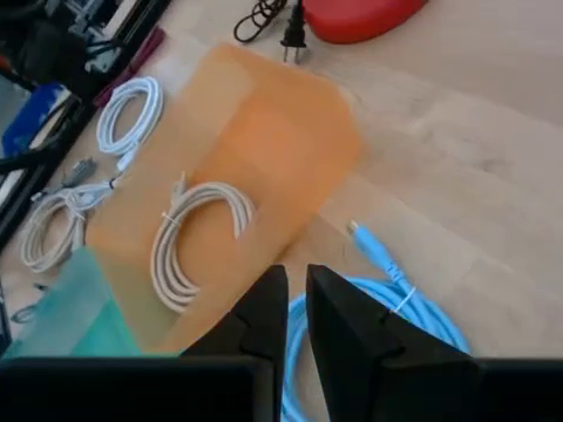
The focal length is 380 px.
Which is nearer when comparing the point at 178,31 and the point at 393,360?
the point at 393,360

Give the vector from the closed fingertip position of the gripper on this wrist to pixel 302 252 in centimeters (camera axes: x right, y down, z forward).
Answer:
(1.4, 1.6, 21.7)

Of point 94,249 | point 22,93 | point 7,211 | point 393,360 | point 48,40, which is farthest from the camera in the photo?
point 22,93

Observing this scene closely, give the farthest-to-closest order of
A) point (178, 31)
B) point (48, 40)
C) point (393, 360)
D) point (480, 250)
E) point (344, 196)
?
point (178, 31) > point (48, 40) > point (344, 196) > point (480, 250) > point (393, 360)

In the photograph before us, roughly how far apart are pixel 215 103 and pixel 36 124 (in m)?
2.383

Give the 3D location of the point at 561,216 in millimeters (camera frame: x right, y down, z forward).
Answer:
(168, 3, 240)

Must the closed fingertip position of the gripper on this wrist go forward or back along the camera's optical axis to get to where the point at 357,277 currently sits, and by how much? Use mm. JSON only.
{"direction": "forward", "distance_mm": 183}

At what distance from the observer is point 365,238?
27.8 centimetres

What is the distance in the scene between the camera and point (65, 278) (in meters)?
0.417

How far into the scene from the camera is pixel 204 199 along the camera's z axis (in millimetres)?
395

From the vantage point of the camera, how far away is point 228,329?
0.217 feet

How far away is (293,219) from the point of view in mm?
325

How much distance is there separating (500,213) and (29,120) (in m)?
2.651

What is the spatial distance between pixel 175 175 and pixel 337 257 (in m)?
0.228

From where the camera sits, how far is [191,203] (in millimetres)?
400

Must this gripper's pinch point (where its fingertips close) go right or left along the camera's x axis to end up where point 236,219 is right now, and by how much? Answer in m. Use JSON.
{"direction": "left", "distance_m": 0.046}

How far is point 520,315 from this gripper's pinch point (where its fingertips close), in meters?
0.190

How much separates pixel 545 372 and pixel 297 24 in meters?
0.408

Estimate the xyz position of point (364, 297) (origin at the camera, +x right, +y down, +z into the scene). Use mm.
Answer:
(18, 19, 83)

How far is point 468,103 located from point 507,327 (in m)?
0.162

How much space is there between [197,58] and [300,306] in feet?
1.286

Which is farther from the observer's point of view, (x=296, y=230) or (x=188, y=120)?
(x=188, y=120)

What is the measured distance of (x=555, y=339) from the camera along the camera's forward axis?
22.1 centimetres

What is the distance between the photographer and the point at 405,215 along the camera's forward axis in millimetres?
292

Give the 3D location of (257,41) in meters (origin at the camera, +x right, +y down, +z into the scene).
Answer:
(-0.030, -0.205, 0.461)

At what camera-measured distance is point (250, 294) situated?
0.083 meters
